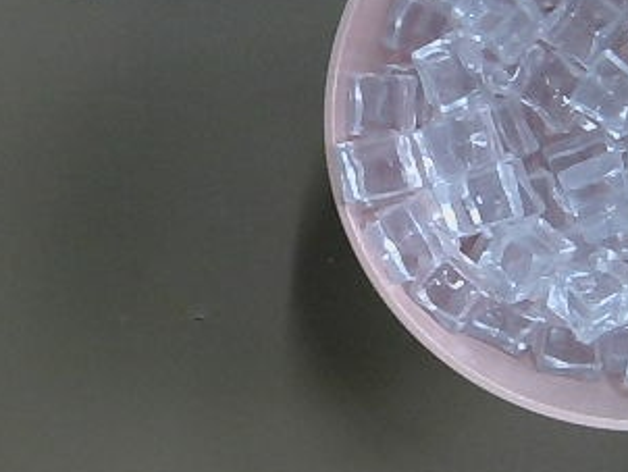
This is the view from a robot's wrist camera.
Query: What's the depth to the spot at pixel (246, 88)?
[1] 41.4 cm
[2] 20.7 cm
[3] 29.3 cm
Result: 1
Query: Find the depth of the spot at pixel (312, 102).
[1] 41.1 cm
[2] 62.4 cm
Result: 1
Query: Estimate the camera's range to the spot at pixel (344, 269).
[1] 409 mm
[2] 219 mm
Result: 1
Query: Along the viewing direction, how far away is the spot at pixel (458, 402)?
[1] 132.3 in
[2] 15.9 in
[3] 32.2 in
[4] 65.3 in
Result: 2
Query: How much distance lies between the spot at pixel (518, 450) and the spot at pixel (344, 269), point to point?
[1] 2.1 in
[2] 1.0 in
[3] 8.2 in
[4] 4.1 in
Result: 4
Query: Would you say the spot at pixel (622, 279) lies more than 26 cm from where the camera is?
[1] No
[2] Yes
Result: 2
